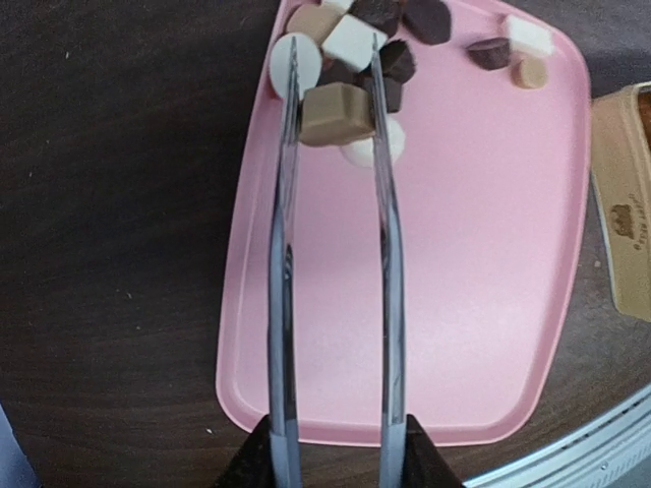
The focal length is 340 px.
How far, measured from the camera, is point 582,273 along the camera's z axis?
8.40 inches

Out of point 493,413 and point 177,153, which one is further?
point 493,413

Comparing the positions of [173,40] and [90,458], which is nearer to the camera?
[173,40]

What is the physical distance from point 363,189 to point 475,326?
113mm

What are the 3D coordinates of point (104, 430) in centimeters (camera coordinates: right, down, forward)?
(-17.0, 13.0, 19.0)

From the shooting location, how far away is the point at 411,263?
196mm

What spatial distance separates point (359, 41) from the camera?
0.16 m

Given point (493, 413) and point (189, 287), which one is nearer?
point (189, 287)

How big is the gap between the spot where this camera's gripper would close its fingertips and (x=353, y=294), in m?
0.11

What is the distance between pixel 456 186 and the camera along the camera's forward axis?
0.19 m

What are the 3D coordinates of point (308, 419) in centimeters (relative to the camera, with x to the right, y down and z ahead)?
(-1.6, 10.5, 20.0)

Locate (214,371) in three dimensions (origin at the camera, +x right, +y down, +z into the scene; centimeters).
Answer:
(-7.4, 7.3, 19.3)

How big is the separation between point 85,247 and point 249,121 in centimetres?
13.0

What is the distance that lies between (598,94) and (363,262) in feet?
0.79

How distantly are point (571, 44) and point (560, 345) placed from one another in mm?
229

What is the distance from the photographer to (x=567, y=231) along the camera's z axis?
20.1 cm

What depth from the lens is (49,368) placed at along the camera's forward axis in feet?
0.59

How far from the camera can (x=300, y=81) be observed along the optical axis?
0.16m

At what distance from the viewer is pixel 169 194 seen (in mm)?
180

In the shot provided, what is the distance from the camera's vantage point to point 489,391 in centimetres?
21.2

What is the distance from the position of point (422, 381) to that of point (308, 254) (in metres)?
0.11

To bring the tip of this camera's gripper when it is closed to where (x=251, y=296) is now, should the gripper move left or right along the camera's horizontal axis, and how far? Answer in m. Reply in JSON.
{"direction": "left", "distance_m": 0.048}

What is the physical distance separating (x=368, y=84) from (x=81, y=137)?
0.588ft

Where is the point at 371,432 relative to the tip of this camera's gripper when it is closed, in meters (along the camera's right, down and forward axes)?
(0.023, 0.065, 0.110)

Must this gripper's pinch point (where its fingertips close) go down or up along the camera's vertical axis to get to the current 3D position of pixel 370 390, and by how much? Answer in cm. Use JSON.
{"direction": "down", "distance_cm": 3.3}
